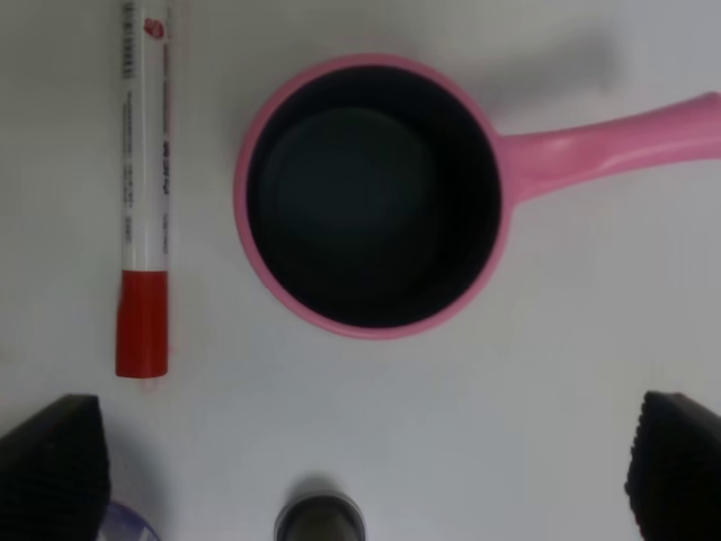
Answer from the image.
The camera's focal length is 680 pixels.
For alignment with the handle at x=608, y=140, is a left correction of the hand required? No.
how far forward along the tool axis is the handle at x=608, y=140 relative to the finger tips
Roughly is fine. Approx. 0.11 metres.
